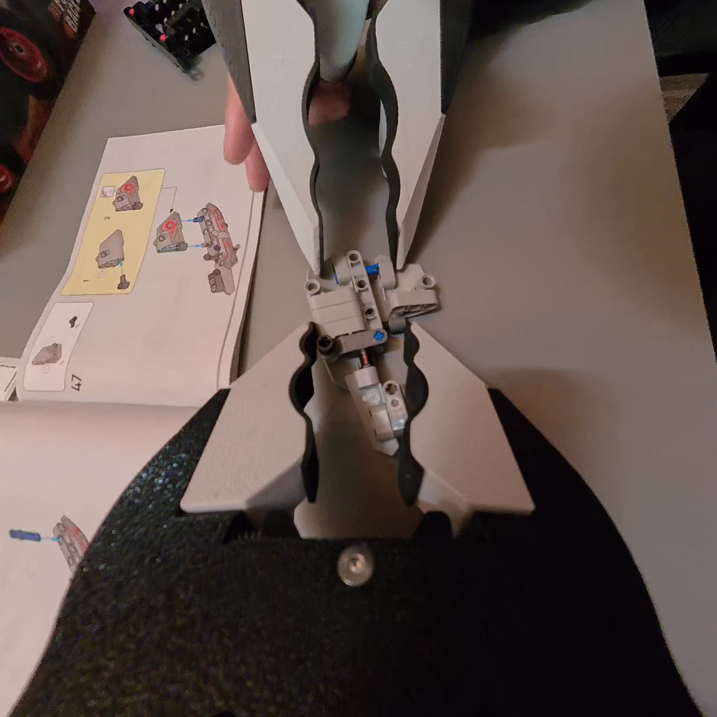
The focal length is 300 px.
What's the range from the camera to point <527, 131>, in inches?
6.9 inches.
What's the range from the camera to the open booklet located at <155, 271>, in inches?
7.2 inches.
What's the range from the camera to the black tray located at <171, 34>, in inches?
8.3 inches.
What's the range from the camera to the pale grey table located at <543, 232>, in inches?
6.2 inches.
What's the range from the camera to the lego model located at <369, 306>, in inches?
5.7 inches.
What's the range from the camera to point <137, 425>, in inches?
5.5 inches.
